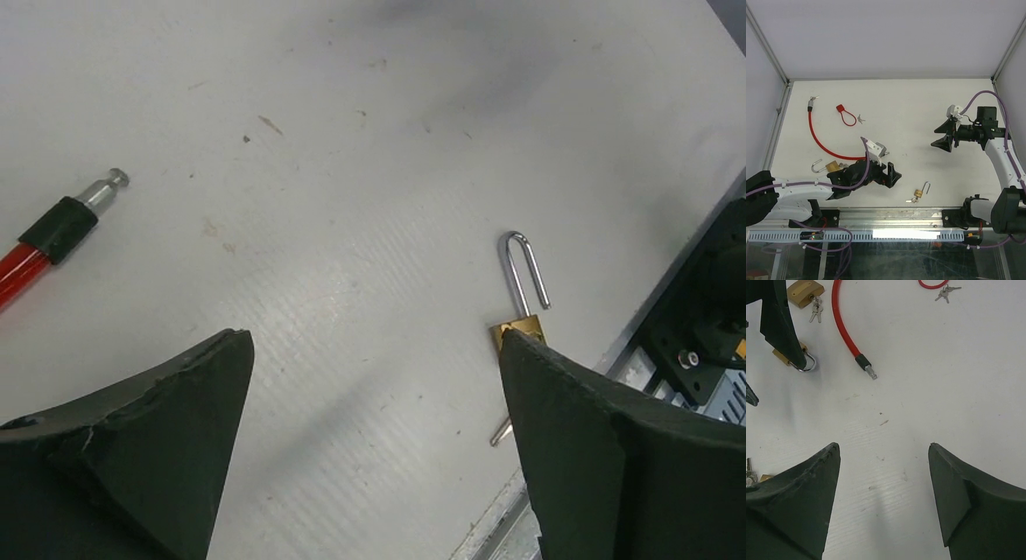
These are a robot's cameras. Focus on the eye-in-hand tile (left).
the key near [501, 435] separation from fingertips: 14.2 cm.
